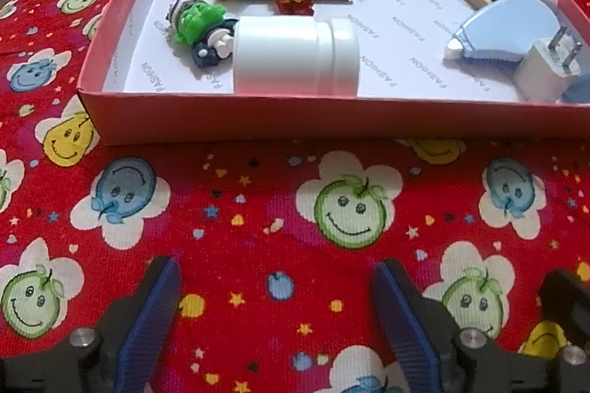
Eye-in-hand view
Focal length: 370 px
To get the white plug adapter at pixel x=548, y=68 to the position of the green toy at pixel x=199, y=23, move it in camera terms 169mm to the left, 18mm up and 20mm forward.
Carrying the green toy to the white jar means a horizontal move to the right in the frame.
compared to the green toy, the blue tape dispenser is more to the right in this shot.
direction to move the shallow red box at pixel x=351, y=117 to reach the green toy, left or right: left
